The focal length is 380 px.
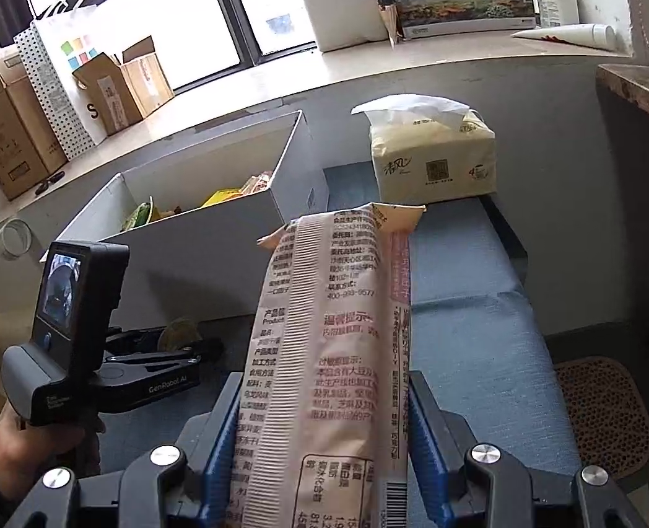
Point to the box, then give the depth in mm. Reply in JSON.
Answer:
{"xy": [205, 240], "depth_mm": 303}

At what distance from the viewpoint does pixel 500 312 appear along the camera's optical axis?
10.99 inches

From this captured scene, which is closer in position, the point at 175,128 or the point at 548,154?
the point at 548,154

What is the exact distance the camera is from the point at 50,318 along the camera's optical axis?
201 millimetres

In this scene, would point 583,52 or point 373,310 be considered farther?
point 583,52

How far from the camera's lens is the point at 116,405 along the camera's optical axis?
195mm

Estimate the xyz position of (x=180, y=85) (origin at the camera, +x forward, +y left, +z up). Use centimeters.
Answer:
(101.6, 43.6, 55.1)

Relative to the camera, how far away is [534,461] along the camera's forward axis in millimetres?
183

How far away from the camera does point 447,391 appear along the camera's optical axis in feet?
0.791

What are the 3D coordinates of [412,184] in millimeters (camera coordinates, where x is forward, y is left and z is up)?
(403, -95, 87)

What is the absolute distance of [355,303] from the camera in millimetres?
109

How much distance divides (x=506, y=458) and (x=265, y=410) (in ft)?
0.203

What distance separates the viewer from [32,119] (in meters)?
0.705

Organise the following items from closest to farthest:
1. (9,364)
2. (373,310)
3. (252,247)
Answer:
(373,310) < (9,364) < (252,247)

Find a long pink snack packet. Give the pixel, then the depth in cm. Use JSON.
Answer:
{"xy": [329, 413], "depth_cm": 8.9}

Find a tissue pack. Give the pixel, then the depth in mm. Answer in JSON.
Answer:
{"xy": [431, 159], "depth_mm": 382}

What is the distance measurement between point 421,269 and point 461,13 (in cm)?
62.6

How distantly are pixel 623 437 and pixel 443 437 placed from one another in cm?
88.4

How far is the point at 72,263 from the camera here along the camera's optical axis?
0.204 m

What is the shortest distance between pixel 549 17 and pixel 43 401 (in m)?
0.857
